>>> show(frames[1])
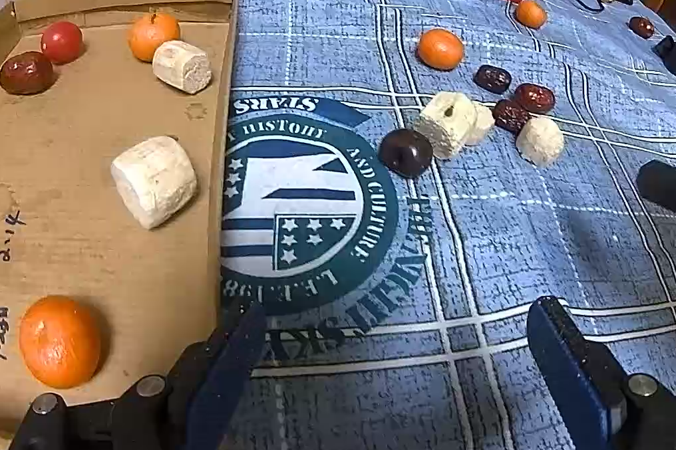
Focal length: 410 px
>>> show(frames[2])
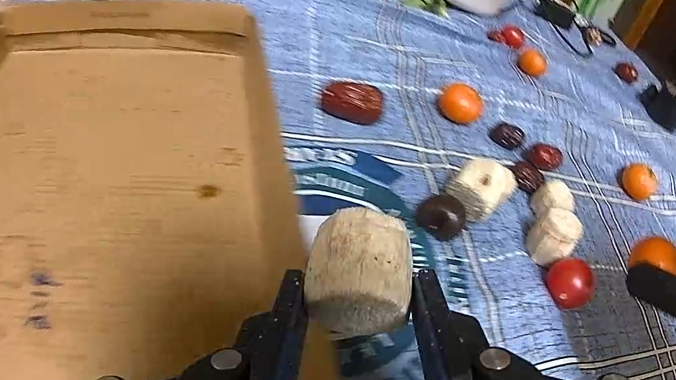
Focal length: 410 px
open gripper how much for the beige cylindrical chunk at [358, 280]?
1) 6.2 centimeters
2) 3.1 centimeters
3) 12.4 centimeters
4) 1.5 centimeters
2
